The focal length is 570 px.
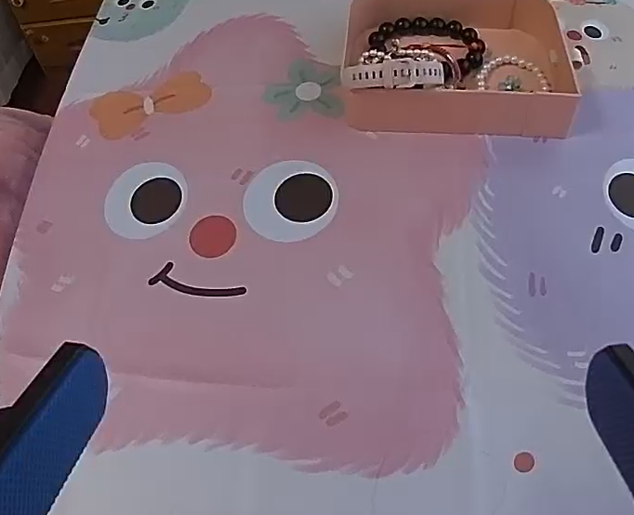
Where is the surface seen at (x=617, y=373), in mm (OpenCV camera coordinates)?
(58, 25, 100)

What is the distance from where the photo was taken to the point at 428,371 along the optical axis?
346 millimetres

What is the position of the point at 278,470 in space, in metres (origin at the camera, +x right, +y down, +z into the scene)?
(-0.024, 0.129, 0.328)

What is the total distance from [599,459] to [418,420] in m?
0.116

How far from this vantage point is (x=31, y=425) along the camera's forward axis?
8.5 cm

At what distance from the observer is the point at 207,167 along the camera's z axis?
436 millimetres

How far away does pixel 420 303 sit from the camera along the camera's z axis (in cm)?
36.7

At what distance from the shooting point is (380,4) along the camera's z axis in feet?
1.526

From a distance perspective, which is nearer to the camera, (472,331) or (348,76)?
(472,331)

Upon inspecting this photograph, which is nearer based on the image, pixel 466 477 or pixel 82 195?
pixel 466 477

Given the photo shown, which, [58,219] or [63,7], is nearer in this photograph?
[58,219]

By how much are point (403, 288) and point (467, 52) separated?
0.229 m

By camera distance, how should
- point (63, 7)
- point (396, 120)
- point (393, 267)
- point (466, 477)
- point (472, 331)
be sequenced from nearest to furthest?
point (466, 477), point (472, 331), point (393, 267), point (396, 120), point (63, 7)

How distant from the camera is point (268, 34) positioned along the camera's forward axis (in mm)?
502

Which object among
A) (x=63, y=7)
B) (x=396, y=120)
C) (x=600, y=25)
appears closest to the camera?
(x=396, y=120)

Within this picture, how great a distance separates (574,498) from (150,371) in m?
0.278

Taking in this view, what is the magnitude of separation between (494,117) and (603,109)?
111 mm

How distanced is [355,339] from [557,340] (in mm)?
130

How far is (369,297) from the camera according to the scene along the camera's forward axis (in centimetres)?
37.3

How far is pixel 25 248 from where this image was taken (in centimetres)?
41.7

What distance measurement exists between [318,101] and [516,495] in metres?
0.332

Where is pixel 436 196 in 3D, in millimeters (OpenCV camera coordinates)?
(86, -43, 403)

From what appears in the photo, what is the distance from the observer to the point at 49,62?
4.412 ft
